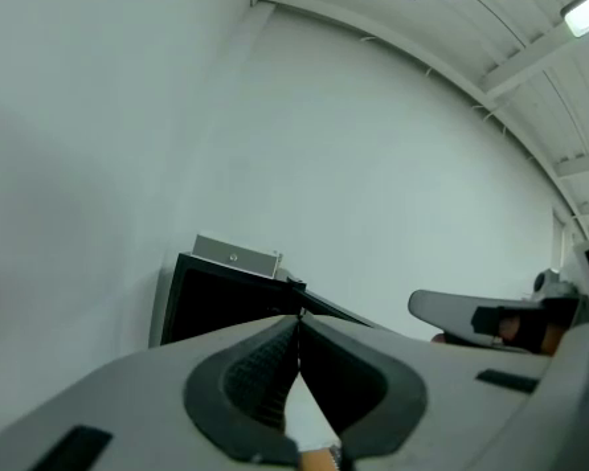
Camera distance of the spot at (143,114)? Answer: Approx. 558 mm
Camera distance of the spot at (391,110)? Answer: Approx. 1097 mm
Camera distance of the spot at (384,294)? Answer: Approx. 1051 mm
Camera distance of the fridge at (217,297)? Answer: Approx. 603 mm
